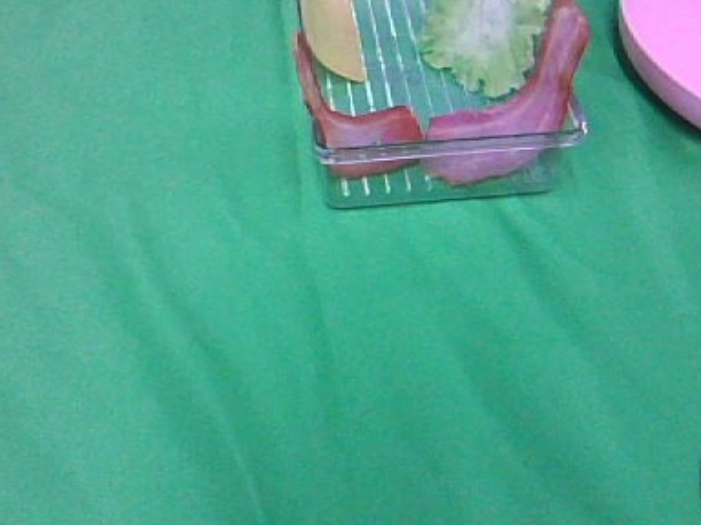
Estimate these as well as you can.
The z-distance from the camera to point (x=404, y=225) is 45.8 cm.
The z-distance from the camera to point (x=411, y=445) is 38.9 cm.
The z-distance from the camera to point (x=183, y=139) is 48.8 cm.
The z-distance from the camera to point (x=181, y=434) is 38.9 cm.
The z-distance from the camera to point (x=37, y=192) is 46.3 cm.
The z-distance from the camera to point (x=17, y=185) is 46.6 cm.
